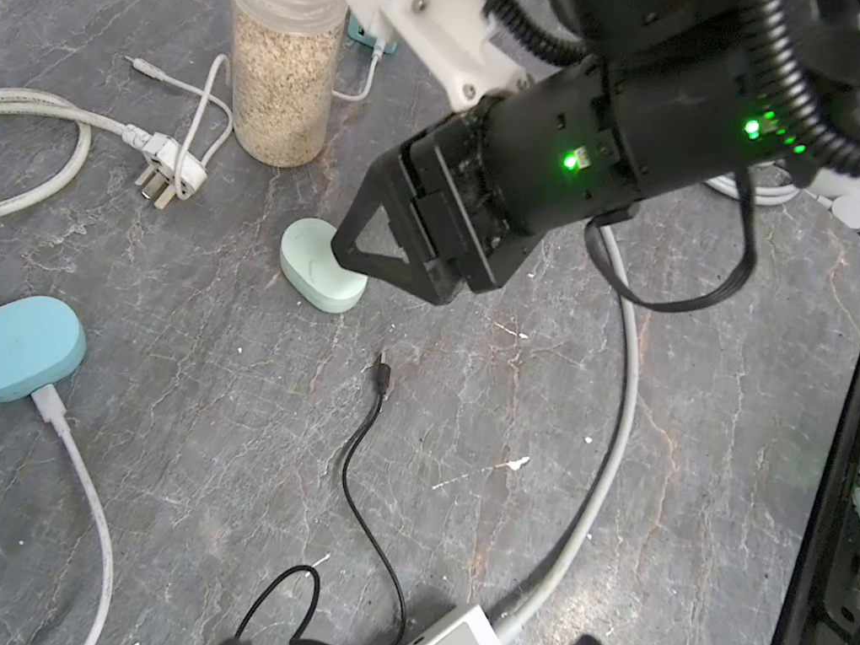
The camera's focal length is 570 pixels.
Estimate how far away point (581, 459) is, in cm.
36.7
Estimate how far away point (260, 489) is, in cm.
31.0
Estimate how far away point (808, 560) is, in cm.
37.9
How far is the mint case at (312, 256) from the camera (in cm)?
36.9
